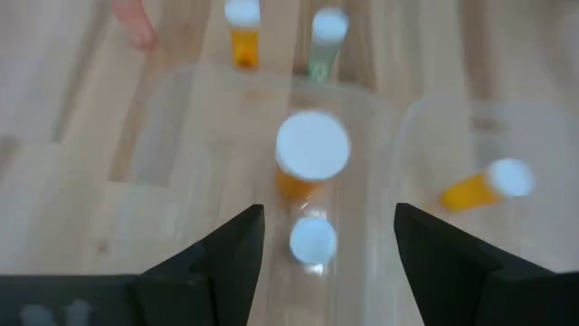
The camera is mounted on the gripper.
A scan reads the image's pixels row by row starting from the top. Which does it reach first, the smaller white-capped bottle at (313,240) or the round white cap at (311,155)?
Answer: The round white cap.
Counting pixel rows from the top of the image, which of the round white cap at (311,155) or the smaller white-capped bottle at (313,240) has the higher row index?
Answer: The smaller white-capped bottle.
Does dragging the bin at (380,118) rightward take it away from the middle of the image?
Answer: Yes.
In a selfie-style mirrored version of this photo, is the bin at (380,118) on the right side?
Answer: No.
